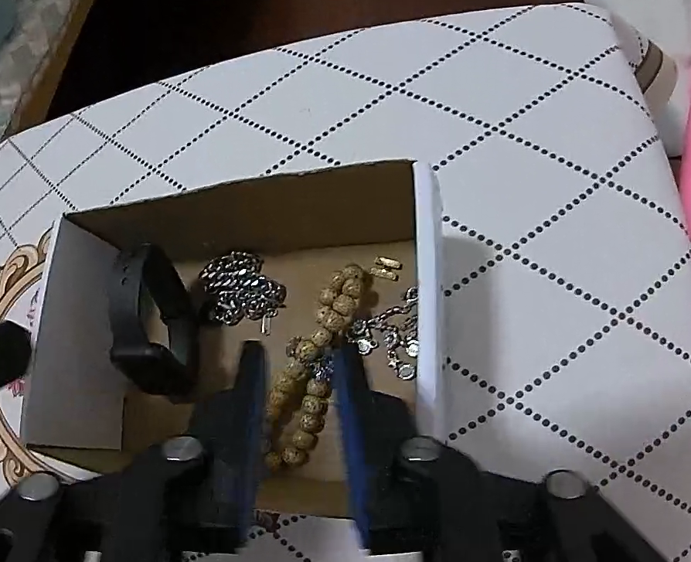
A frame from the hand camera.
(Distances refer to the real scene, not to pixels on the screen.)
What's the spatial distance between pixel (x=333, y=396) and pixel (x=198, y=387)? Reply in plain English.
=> About 7.2 cm, straight-line.
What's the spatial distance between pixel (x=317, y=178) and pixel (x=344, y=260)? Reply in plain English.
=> About 6.6 cm, straight-line.
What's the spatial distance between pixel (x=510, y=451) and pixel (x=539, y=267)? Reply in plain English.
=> About 8.4 cm, straight-line.
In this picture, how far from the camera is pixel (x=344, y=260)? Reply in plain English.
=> Pixel (x=344, y=260) sits about 23.3 cm away.
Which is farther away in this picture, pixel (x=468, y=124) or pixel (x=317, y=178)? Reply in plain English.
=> Pixel (x=468, y=124).
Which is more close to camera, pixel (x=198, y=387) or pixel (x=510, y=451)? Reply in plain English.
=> It's pixel (x=510, y=451).
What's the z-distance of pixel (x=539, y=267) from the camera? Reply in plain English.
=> I'd estimate 20.8 cm.
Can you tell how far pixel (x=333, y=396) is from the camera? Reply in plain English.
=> About 21.6 cm.
